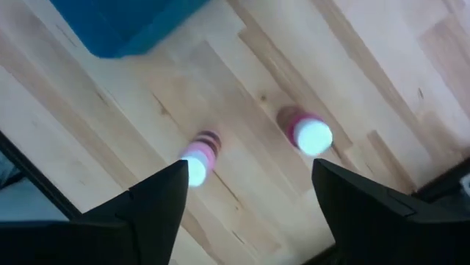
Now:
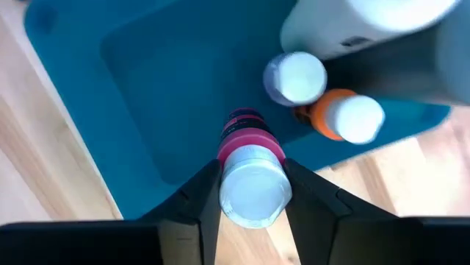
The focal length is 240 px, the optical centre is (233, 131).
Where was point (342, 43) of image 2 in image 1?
out of view
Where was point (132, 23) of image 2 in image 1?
out of view
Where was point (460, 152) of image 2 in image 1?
out of view
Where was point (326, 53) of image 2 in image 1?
out of view
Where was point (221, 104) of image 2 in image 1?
out of view
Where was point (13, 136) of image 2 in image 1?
[0, 42]
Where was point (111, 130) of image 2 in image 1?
out of view
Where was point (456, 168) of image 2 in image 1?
out of view
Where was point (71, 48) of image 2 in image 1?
out of view
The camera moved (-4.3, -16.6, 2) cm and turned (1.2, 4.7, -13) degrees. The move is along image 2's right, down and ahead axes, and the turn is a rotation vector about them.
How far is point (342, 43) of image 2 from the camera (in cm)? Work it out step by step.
In image 1: out of view, so can't triangulate
Depth by eye: about 12.5 cm
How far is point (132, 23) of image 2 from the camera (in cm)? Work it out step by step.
In image 1: out of view, so can't triangulate
Depth by eye: about 22.1 cm
